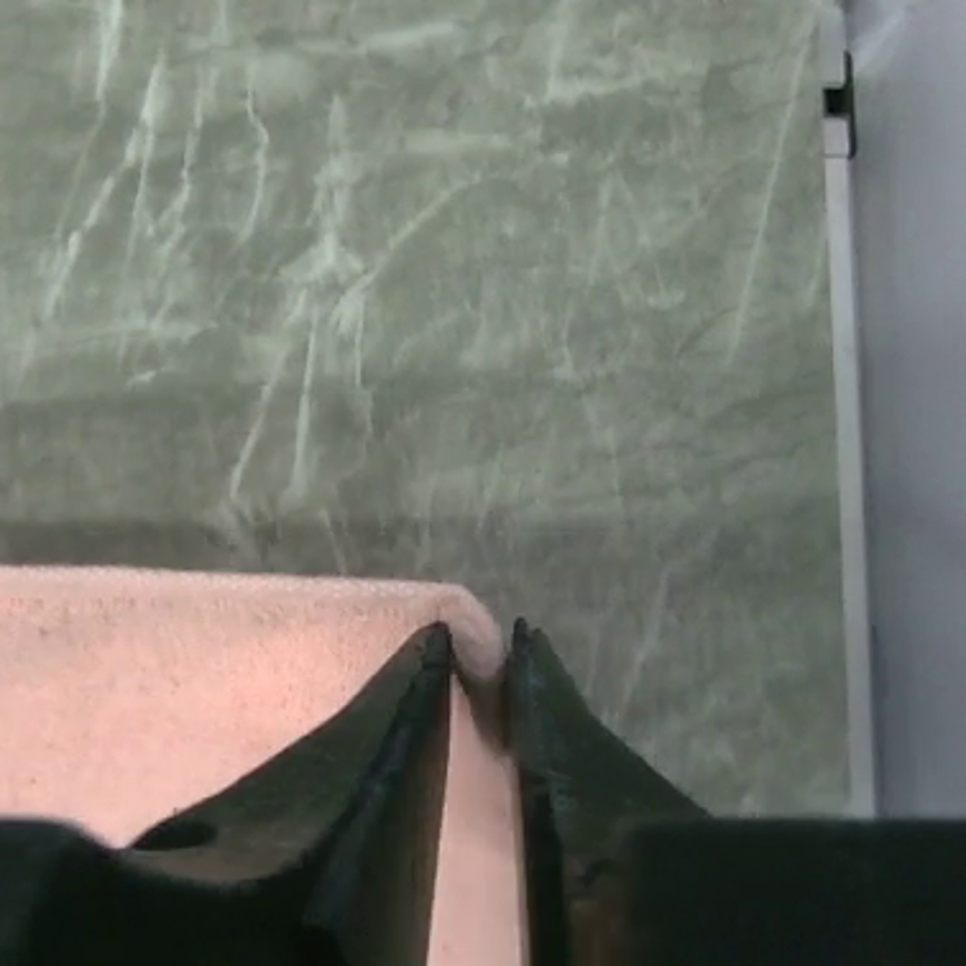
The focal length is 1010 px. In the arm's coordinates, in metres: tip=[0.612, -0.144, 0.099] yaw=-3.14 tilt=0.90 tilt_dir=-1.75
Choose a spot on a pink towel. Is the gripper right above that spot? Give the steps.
Pink towel: pixel (98, 698)
Going straight down, the gripper lands at: (417, 609)
Gap right in the image ≈ -0.062 m
Gap up in the image ≈ -0.014 m
Image right, in the arm's axes = (cos(yaw), sin(yaw)) = (cos(-3.14), sin(-3.14)) = (-1.000, -0.002)
Image up, in the arm's axes = (-sin(yaw), cos(yaw)) = (0.002, -1.000)
Move = gap right · image right + gap up · image up = -0.062 · (-1.000, -0.002) + (-0.014) · (0.002, -1.000) = (0.062, 0.014) m
New position = tip + move = (0.612, -0.144) + (0.062, 0.014) = (0.674, -0.130) m
Distance to move = √(0.062² + 0.014²) = 0.064 m
Lined up (within 0.02 m)? 0.064 ≥ 0.02, so no
